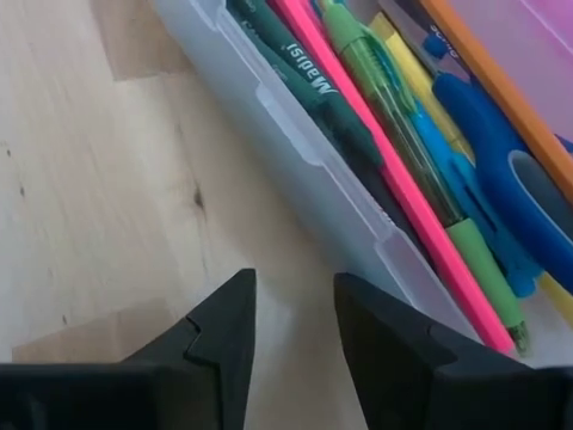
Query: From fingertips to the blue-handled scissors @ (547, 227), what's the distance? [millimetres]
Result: 64 mm
